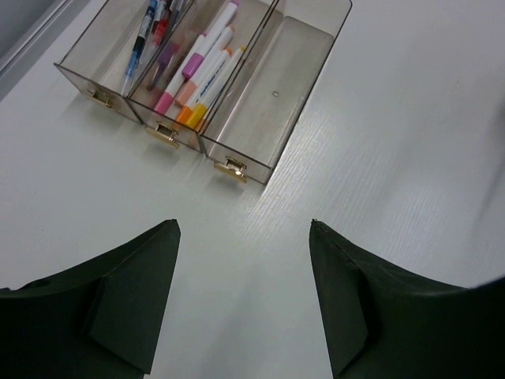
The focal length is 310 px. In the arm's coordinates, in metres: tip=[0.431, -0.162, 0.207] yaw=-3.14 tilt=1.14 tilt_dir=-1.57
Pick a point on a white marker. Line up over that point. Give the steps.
White marker: pixel (192, 66)
Going straight down, the gripper lands at: (247, 253)
Error right in the image ~ -0.066 m
Error up in the image ~ 0.214 m
Image right, in the arm's axes = (cos(yaw), sin(yaw)) = (cos(-3.14), sin(-3.14)) = (-1.000, -0.002)
Image up, in the arm's axes = (-sin(yaw), cos(yaw)) = (0.002, -1.000)
Move = error right * image right + error up * image up = -0.066 * (-1.000, -0.002) + 0.214 * (0.002, -1.000) = (0.066, -0.214) m
Goal = tip + move = (0.431, -0.162) + (0.066, -0.214) = (0.497, -0.376) m
Distance to move = sqrt(0.066**2 + (-0.214)**2) = 0.224 m
Lined up before moving (within 0.02 m)? 0.224 >= 0.02, so no
